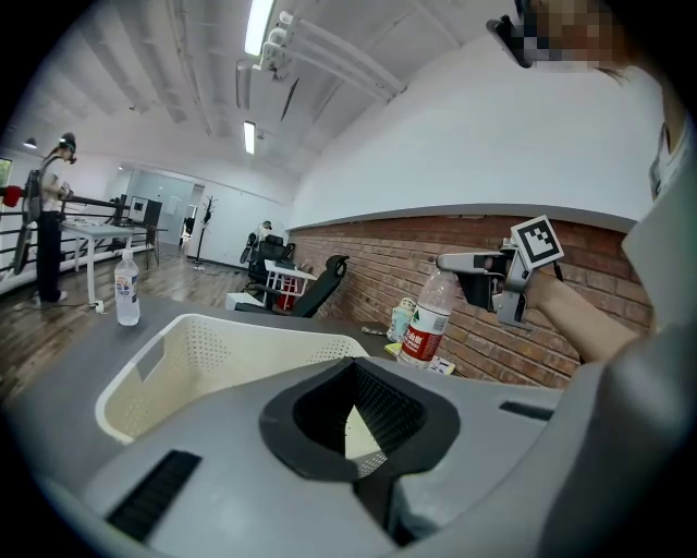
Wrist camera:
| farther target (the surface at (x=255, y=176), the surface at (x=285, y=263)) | surface at (x=255, y=176) |
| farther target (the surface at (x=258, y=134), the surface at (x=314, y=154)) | surface at (x=314, y=154) |
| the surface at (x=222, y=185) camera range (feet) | 11.2 |
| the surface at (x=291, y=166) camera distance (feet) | 12.6 |
